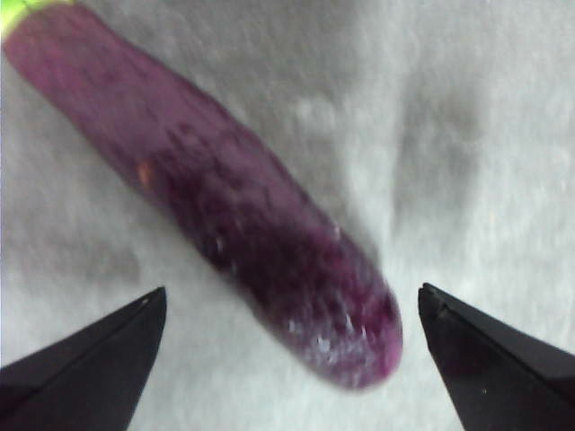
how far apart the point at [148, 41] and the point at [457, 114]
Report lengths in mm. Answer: 124 mm
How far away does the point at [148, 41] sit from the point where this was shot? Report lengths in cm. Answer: 14.1 cm
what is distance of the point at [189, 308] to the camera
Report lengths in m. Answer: 0.154 m
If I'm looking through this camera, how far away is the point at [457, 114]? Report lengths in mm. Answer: 172 mm
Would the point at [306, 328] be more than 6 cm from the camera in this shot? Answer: yes
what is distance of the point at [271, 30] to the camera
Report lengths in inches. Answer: 5.9 in
